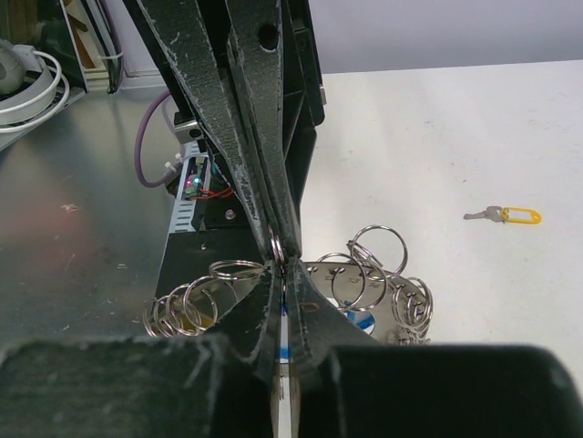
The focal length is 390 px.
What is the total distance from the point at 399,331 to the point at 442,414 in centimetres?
34.2

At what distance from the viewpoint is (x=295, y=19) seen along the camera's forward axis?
16.9 cm

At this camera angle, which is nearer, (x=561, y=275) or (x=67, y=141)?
(x=561, y=275)

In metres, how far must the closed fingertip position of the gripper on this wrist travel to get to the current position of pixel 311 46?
0.099

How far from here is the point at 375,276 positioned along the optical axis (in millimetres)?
359

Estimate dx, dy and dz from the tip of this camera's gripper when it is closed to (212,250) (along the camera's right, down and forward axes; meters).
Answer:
(-0.094, 0.019, 0.332)

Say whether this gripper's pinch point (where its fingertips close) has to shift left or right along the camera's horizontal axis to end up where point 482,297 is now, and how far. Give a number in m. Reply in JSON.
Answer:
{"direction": "right", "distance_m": 0.208}

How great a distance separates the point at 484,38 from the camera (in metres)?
0.734

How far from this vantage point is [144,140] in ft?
2.054

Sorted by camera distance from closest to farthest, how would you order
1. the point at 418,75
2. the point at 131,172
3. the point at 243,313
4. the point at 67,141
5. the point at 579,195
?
1. the point at 243,313
2. the point at 579,195
3. the point at 131,172
4. the point at 67,141
5. the point at 418,75

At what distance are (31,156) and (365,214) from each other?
0.528m

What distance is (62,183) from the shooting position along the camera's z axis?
0.573m

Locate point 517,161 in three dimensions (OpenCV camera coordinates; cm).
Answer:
(31.8, -8.1, 55.2)

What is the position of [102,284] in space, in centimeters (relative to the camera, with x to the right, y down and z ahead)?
(-22.4, 7.7, 46.1)

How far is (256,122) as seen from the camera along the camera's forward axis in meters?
0.140

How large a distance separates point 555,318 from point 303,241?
0.918ft

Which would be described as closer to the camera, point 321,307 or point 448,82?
point 321,307

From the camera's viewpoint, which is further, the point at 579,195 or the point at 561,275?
the point at 579,195

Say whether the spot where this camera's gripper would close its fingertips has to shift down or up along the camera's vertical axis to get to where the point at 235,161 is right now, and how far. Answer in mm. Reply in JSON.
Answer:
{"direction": "up", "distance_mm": 40}

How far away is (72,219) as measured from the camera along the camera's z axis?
1.735ft

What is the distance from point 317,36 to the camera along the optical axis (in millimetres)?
735

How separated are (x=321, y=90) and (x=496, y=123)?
1.699 feet

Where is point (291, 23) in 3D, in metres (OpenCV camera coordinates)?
(0.000, -0.083, 0.167)

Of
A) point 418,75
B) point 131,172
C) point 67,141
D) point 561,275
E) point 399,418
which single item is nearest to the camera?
point 399,418

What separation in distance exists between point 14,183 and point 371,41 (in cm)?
65.1

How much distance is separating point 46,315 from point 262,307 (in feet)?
1.461

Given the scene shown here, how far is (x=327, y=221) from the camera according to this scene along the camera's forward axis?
0.501 m
